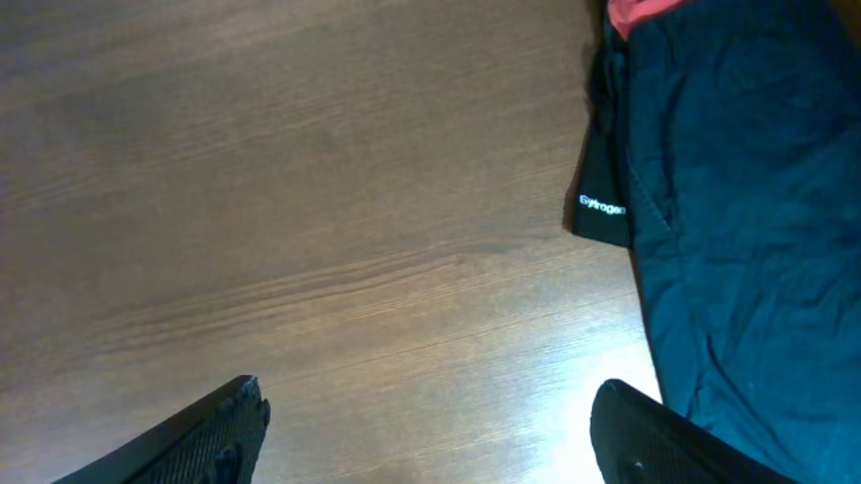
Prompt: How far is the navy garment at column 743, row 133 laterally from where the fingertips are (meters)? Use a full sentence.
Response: For the fingers to line up with the navy garment at column 743, row 133, the hand should shift 0.288 meters right.

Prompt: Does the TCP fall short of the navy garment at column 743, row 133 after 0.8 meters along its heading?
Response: No.

